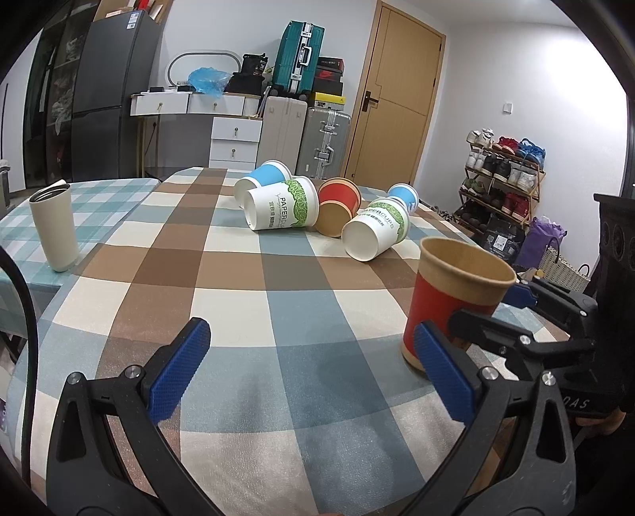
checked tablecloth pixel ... 278,318
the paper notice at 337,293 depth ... No paper notice in view.
